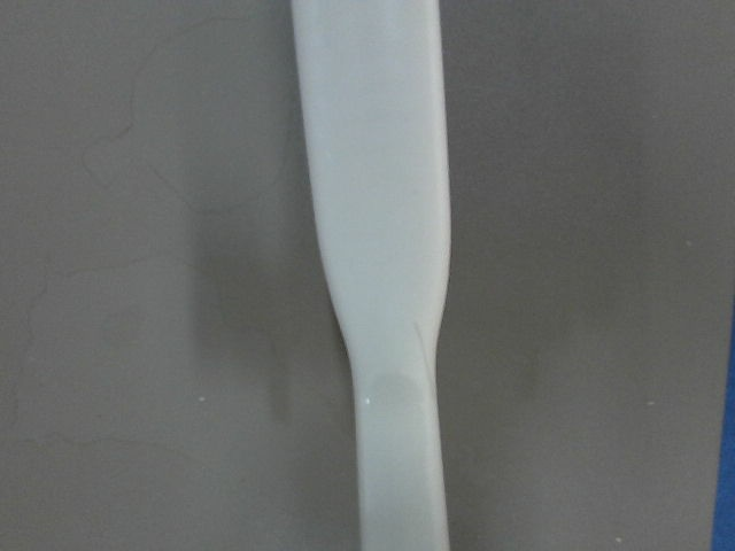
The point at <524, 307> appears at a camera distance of 20.0 centimeters.
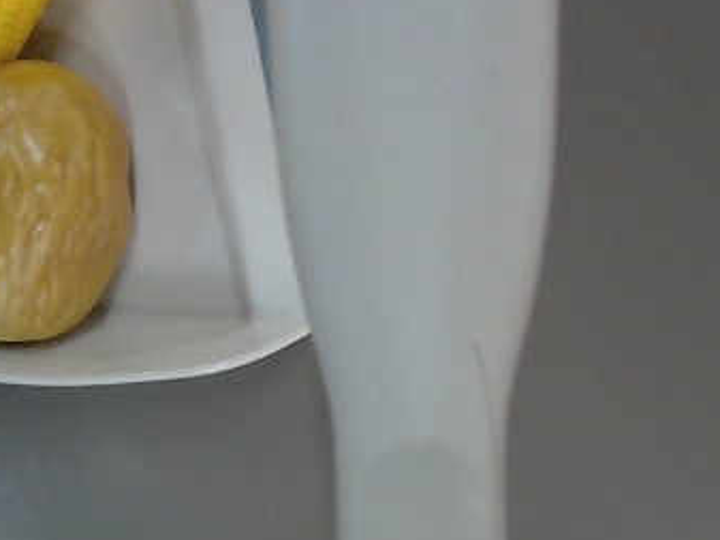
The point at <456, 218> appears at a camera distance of 12.0 centimeters.
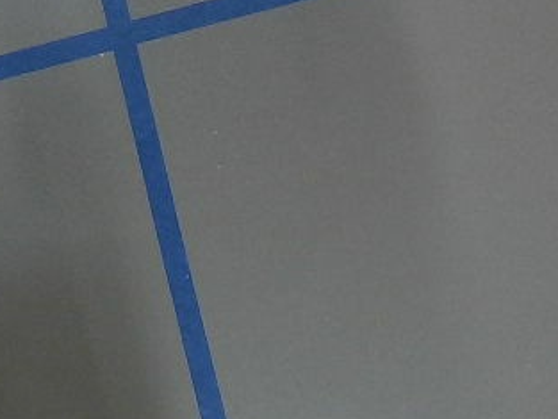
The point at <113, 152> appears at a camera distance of 33.4 centimeters.
